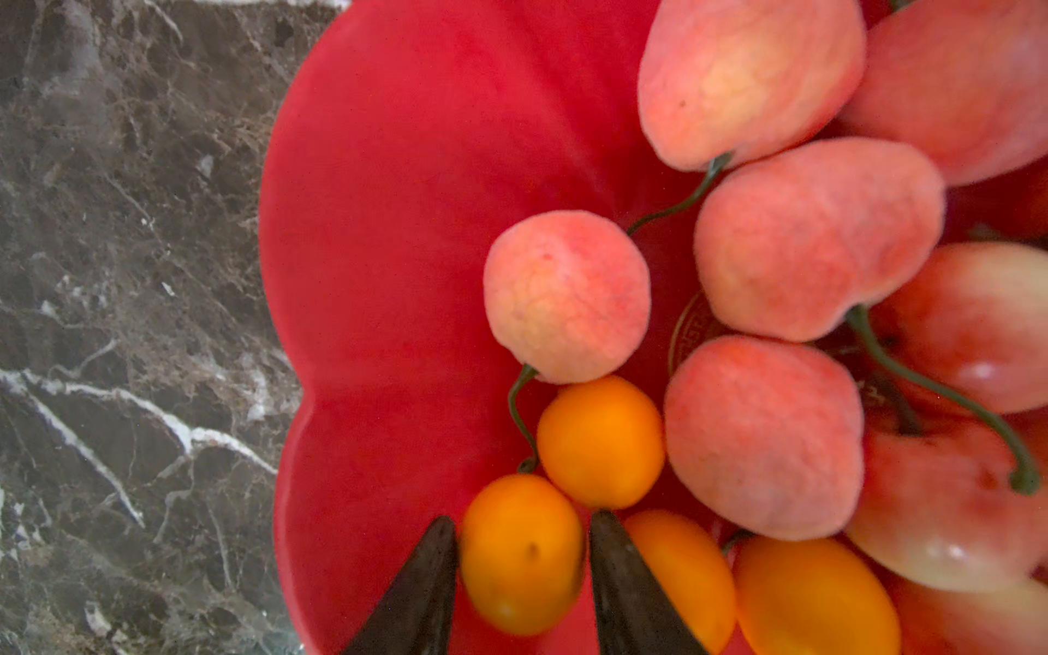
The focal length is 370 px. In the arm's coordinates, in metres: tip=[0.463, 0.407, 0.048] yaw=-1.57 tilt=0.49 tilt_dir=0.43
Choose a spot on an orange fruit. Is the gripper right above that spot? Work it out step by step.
Orange fruit: pixel (522, 555)
Going straight down, the gripper lands at: (524, 535)
Error right in the picture ~ 0.003 m
Error up in the picture ~ 0.004 m
Picture right, in the arm's axes = (cos(yaw), sin(yaw)) = (cos(-1.57), sin(-1.57)) = (0.001, -1.000)
Picture up, in the arm's axes = (-sin(yaw), cos(yaw)) = (1.000, 0.001)
Move = error right * picture right + error up * picture up = 0.003 * (0.001, -1.000) + 0.004 * (1.000, 0.001) = (0.004, -0.003) m
Target = tip + move = (0.463, 0.407) + (0.004, -0.003) = (0.467, 0.404) m
Distance to move = sqrt(0.004**2 + (-0.003)**2) = 0.005 m
Lined up (within 0.02 m)? 0.005 < 0.02, so yes
